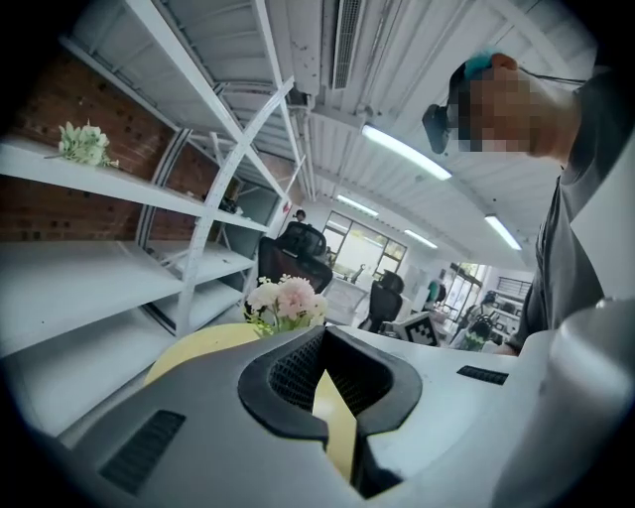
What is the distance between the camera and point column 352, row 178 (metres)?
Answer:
It's about 3.356 metres away.
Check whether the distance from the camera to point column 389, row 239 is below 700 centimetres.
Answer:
yes
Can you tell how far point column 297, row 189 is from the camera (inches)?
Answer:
About 165.7 inches from the camera.
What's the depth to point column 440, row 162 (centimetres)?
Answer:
Around 162.4 centimetres.
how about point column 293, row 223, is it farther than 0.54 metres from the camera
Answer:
yes
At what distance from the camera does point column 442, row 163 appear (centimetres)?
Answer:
About 161.4 centimetres.
